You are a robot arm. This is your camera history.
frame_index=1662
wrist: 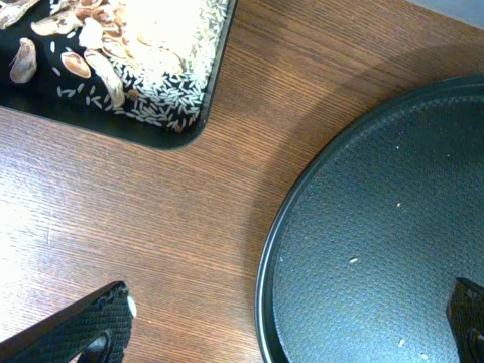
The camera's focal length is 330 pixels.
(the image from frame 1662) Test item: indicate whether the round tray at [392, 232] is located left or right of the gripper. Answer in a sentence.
That's right.
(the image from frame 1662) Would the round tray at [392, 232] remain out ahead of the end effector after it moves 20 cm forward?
no
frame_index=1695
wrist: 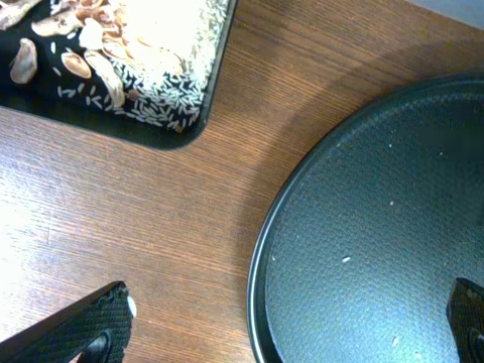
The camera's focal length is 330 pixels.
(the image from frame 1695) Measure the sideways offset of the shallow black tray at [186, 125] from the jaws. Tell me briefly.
About 7.6 cm left, I think.
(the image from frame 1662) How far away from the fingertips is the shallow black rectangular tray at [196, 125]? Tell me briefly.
approx 17.3 cm
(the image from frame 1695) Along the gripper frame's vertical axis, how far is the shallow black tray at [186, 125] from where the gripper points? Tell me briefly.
Should be 0.5 cm up.
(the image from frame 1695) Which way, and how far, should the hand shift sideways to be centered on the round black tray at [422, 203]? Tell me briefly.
Around 11.3 cm right.
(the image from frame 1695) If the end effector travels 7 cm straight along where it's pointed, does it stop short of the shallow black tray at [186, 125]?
yes
